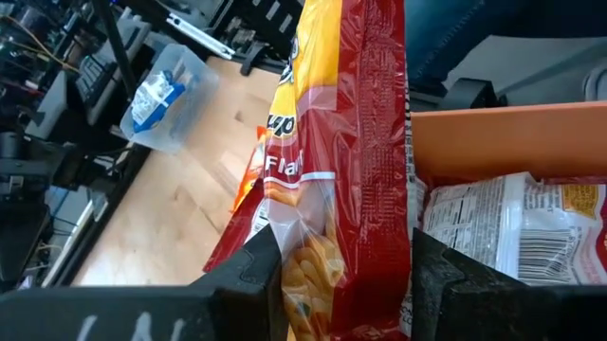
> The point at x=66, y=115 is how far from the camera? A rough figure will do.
0.92 metres
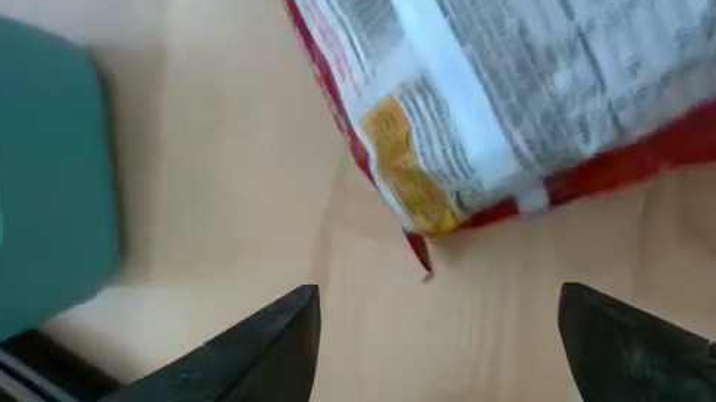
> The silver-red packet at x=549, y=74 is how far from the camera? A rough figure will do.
0.09 metres
